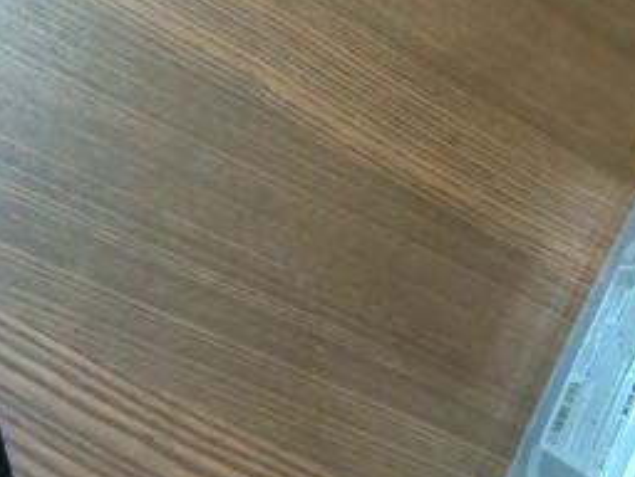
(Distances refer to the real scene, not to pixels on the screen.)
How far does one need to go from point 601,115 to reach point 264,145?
0.151m

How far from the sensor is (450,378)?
343 millimetres

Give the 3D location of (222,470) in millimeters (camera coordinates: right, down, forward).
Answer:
(-37, 91, 333)

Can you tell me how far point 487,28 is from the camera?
0.341 meters

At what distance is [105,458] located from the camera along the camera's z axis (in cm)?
32.7

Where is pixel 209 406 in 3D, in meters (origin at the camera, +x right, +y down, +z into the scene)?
(-0.042, 0.065, 0.331)

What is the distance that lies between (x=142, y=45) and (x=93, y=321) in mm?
110

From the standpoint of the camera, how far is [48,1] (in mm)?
319

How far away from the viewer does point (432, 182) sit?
1.115 ft

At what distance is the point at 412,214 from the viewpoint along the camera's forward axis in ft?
1.112

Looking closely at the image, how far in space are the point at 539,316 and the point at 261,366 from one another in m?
0.120

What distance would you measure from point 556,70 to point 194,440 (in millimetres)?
217

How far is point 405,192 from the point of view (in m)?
0.339

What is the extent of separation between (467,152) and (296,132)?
0.243 ft

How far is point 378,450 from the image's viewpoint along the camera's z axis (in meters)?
0.340

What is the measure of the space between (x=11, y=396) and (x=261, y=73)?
157 mm

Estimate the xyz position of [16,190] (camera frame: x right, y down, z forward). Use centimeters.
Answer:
(-11.4, -1.9, 31.9)

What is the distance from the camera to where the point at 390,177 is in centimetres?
33.8
